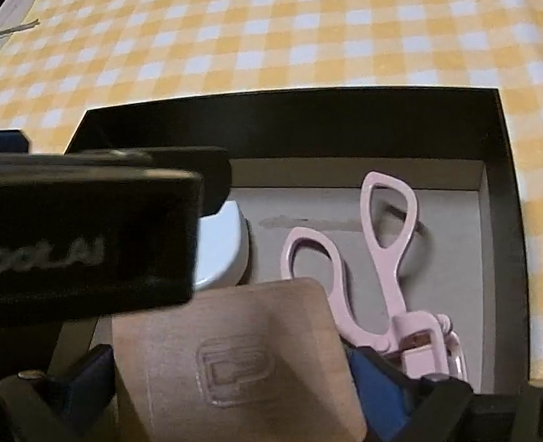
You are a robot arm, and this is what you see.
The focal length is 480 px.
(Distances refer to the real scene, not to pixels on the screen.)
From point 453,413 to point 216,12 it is 0.367m.
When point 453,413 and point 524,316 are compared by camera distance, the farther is point 524,316.
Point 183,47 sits 0.354m from the camera.
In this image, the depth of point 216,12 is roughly 0.370m.
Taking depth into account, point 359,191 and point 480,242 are 0.066m apart.
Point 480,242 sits 0.211m from the camera.
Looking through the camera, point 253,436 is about 0.109m away.
